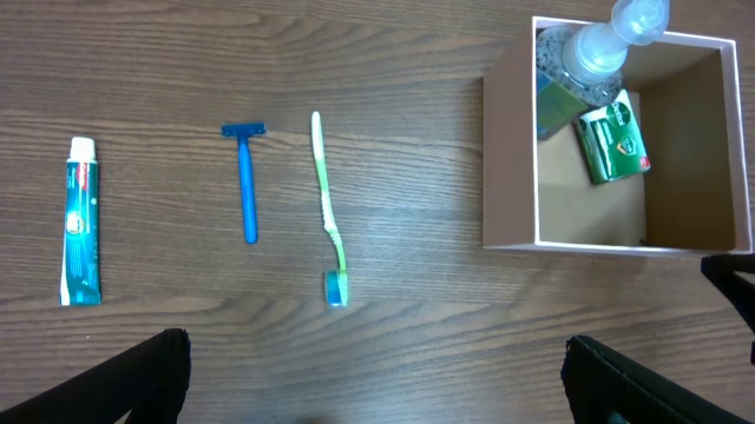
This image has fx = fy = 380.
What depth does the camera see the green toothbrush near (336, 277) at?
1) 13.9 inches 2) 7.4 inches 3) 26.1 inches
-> 1
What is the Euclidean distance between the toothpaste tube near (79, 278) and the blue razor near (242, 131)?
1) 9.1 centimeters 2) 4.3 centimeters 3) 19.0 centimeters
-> 3
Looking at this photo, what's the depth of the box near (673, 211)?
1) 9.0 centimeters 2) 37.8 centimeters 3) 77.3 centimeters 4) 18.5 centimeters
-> 2
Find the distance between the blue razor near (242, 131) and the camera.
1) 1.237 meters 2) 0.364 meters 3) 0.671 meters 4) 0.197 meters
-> 2
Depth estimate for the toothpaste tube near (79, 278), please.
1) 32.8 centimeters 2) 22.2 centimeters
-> 1
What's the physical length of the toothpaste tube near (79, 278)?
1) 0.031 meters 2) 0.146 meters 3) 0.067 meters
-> 2
